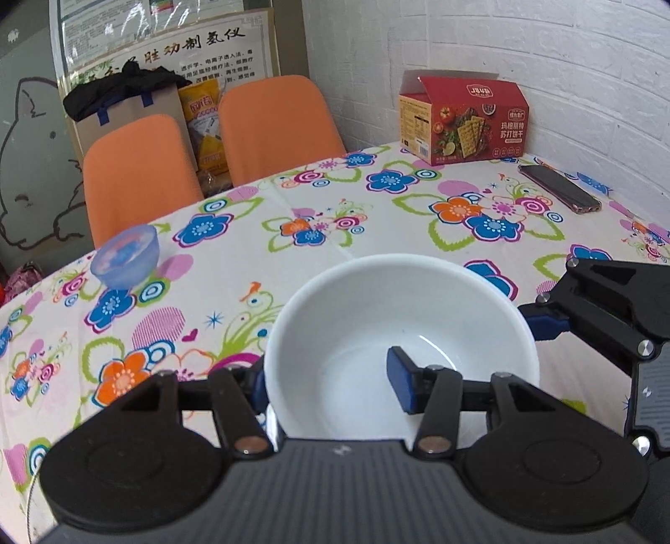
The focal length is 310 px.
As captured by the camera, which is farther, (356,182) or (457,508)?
(356,182)

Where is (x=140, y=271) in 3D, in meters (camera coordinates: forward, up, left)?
(0.295, 0.007, 0.232)

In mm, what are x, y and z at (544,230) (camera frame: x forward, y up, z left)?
(331, 59, -248)

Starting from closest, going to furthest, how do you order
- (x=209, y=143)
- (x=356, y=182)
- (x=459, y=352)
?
(x=459, y=352) < (x=356, y=182) < (x=209, y=143)

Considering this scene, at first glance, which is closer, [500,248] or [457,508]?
[457,508]

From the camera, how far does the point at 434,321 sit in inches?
5.71

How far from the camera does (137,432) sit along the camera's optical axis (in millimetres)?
54

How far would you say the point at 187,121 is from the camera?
3.227ft

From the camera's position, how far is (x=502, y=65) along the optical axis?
1.541 ft

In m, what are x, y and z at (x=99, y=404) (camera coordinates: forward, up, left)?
(0.192, -0.111, 0.217)

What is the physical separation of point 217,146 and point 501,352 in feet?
4.031

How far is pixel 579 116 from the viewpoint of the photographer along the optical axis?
1.265ft

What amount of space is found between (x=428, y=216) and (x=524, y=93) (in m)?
0.398

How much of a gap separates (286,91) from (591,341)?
3.270 feet

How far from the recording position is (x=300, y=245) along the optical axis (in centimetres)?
34.1

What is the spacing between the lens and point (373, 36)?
0.742 meters

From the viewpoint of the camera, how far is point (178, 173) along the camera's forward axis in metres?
0.729

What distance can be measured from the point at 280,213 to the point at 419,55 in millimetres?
615

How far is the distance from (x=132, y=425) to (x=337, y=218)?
343 millimetres

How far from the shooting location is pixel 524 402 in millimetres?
75

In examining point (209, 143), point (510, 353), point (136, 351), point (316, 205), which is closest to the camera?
point (510, 353)

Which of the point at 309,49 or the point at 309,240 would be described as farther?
the point at 309,49

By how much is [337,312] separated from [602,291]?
11.9cm
